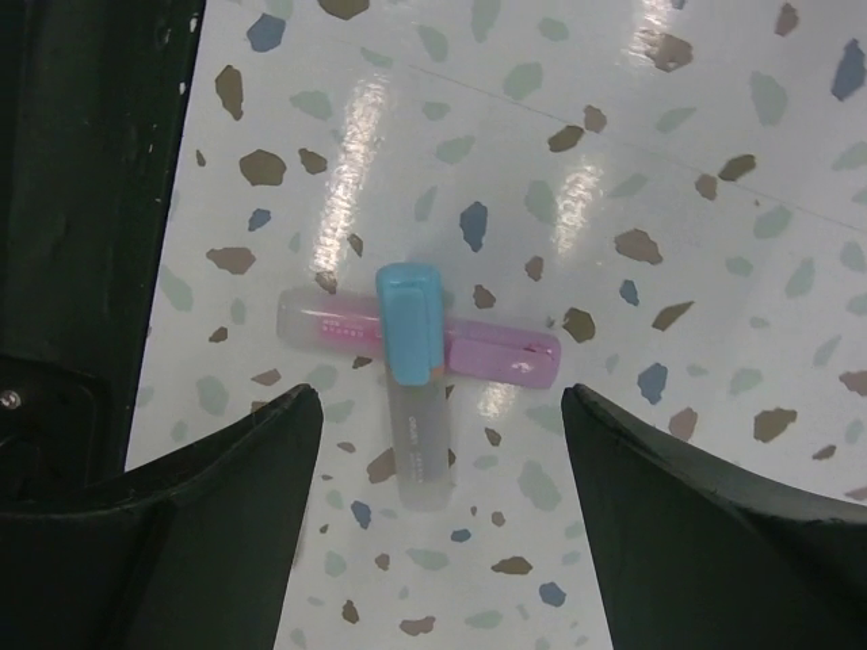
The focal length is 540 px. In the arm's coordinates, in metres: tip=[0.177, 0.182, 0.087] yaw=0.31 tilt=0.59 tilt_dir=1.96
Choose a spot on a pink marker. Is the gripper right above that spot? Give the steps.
Pink marker: at (314, 318)
Where the gripper would land: (450, 329)
Error right in the picture ≈ -0.056 m
Error up in the picture ≈ 0.003 m
Picture right, in the arm's axes = (cos(yaw), sin(yaw)) = (cos(0.31), sin(0.31)) = (0.952, 0.305)
Picture up, in the arm's axes = (-sin(yaw), cos(yaw)) = (-0.305, 0.952)
Move = error right · picture right + error up · picture up = -0.056 · (0.952, 0.305) + 0.003 · (-0.305, 0.952) = (-0.054, -0.014) m
New position = tip + move = (0.177, 0.182) + (-0.054, -0.014) = (0.123, 0.168) m
Distance to move = √((-0.054)² + (-0.014)²) = 0.056 m
Lined up (within 0.02 m)? 0.056 ≥ 0.02, so no
